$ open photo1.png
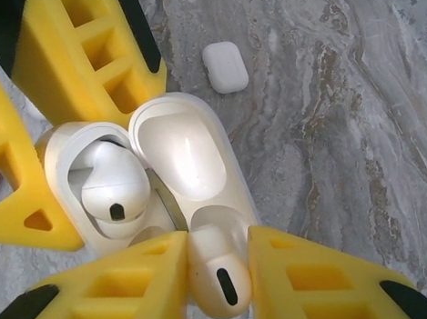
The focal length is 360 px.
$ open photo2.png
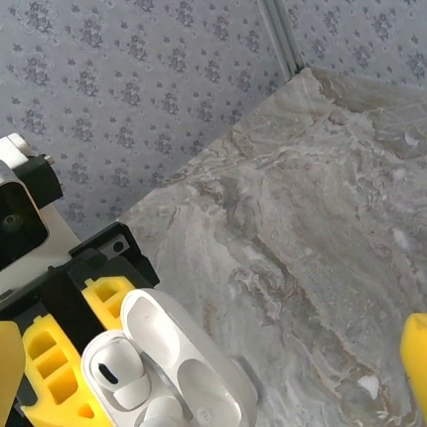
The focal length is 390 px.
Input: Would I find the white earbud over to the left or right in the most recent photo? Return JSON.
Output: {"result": "left"}
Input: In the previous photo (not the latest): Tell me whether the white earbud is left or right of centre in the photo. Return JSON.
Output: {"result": "left"}
